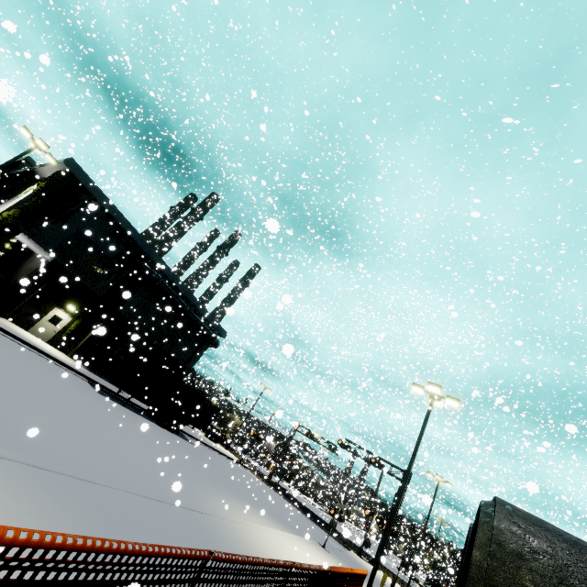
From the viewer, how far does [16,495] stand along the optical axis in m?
4.67

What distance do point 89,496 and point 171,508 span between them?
3098 millimetres

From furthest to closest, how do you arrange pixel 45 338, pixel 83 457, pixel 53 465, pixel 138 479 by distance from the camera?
pixel 45 338 > pixel 138 479 > pixel 83 457 > pixel 53 465

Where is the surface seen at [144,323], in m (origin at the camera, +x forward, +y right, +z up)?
(26.25, -13.33, -2.67)

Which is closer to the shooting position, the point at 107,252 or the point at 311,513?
the point at 107,252

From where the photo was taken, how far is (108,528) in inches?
215

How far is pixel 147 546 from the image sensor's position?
3.31 m

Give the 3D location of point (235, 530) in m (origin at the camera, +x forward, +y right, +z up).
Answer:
(10.29, -2.04, -8.31)

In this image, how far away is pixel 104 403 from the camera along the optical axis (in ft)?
57.3

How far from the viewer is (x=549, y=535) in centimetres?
276

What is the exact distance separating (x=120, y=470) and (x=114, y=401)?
12910 mm

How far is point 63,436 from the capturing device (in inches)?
353

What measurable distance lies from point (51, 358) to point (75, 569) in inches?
825

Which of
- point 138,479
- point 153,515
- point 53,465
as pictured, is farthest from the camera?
point 138,479

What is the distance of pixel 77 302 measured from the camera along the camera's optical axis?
23.4 metres

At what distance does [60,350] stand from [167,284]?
9.51 metres

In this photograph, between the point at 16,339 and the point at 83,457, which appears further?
the point at 16,339

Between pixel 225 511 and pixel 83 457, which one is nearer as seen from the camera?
pixel 83 457

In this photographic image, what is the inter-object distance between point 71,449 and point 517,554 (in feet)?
34.0

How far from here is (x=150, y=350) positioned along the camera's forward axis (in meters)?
29.4

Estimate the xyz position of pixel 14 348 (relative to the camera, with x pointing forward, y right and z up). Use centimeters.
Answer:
(1524, -1450, -288)

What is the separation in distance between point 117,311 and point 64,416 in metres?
16.7

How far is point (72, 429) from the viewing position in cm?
998
